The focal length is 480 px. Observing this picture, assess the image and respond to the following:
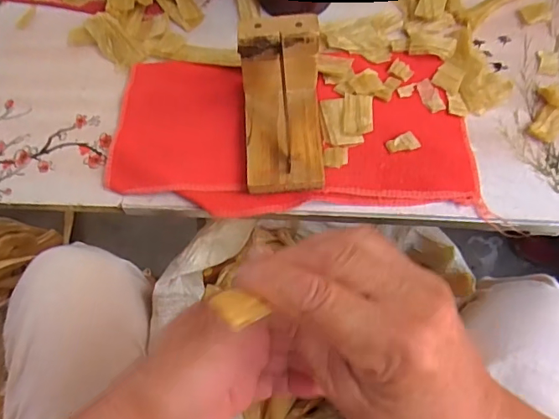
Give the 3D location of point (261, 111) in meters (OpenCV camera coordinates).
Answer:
(-0.015, -0.081, 0.397)

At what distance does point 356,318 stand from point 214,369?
3.44 inches

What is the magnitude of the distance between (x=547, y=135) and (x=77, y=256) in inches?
15.55

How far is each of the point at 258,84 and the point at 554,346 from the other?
288mm

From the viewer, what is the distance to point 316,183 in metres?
0.37

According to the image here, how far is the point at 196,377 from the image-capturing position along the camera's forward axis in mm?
228

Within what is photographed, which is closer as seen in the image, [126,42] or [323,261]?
[323,261]

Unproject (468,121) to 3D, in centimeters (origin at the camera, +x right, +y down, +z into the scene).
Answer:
(15.6, -7.2, 40.3)

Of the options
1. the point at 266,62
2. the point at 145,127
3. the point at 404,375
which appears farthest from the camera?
the point at 145,127

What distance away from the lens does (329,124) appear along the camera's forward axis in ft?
1.32

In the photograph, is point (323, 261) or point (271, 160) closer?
point (323, 261)

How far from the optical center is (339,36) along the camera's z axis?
1.443ft

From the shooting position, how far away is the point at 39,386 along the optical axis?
14.06 inches

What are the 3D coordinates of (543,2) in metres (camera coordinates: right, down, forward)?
(0.243, -0.191, 0.453)

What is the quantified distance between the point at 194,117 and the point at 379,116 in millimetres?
157

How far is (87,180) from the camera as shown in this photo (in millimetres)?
404

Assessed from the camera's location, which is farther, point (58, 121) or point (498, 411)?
point (58, 121)

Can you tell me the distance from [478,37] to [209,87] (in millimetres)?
248

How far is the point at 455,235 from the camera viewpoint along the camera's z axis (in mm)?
872

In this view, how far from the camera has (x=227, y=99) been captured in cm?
41.8

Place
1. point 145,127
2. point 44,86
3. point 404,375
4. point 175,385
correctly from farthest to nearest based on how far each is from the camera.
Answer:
point 44,86 → point 145,127 → point 175,385 → point 404,375

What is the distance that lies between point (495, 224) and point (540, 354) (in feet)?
0.31

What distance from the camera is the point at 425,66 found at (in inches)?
16.64
